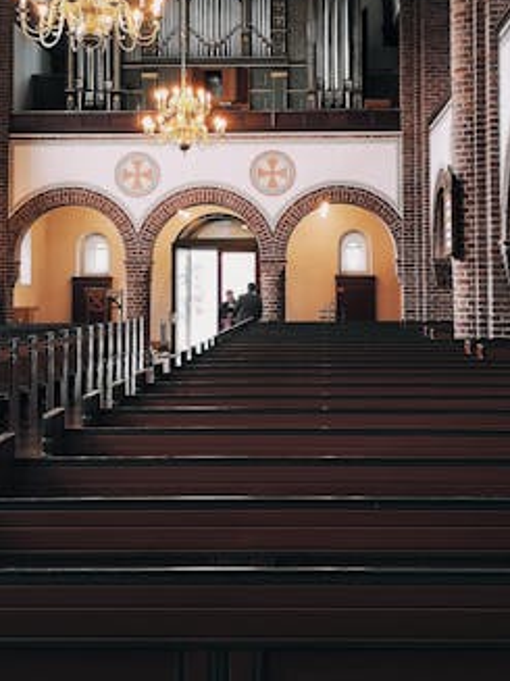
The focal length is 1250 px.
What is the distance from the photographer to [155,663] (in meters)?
2.60

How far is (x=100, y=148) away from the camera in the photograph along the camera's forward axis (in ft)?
78.0

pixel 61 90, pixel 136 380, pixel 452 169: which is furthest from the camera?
pixel 61 90

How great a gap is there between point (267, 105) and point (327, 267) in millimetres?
4241

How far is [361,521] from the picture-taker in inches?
134

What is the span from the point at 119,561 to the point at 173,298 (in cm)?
2552

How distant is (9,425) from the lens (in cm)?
1216

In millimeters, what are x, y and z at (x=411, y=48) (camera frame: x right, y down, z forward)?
(2773, -5169, 21771)

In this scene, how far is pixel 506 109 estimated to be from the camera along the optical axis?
13.0 m

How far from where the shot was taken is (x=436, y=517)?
3.38 meters

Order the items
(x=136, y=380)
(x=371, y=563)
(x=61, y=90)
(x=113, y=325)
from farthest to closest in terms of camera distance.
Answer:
(x=61, y=90) → (x=113, y=325) → (x=136, y=380) → (x=371, y=563)

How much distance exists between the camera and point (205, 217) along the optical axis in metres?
28.3

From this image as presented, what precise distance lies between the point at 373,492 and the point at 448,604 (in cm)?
159

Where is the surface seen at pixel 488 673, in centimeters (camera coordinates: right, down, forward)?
(47, 67, 258)

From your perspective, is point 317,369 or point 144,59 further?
point 144,59

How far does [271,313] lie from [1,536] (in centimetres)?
2055

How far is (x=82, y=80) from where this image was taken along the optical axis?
2417 centimetres

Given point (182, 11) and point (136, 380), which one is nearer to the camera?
point (136, 380)

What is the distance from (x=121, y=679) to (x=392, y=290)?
81.8ft

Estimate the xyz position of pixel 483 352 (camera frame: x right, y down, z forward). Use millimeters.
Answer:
(1967, 105, 10726)

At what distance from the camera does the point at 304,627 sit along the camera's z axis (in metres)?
2.56

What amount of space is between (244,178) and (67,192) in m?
3.38

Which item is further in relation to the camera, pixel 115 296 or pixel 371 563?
pixel 115 296
